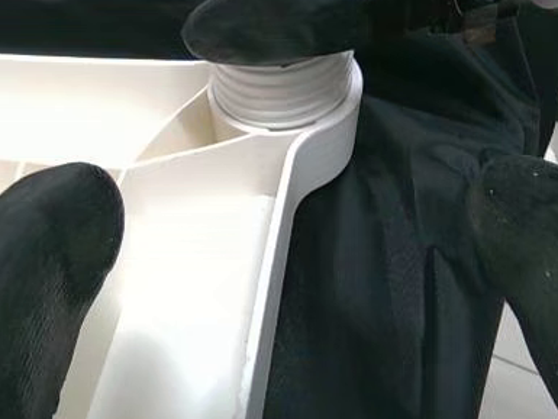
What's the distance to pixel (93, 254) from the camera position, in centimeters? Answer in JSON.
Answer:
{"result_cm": 9.0}
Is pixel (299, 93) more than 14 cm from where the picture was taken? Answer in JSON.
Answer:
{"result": true}
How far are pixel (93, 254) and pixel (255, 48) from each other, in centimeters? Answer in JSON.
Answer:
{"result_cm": 9.6}
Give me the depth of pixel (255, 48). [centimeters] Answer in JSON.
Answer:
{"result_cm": 16.6}
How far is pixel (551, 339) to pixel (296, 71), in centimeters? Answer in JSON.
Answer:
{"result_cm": 11.8}
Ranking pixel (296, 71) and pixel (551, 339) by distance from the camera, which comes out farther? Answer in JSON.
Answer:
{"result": "pixel (296, 71)"}
